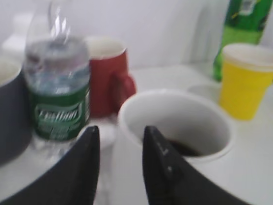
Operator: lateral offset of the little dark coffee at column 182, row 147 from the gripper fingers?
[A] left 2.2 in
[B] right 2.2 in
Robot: [B] right 2.2 in
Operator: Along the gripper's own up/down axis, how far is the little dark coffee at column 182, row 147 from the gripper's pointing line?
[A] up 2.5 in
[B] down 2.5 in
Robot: [B] down 2.5 in
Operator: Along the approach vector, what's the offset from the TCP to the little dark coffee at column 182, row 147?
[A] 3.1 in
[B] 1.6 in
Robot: [A] 3.1 in
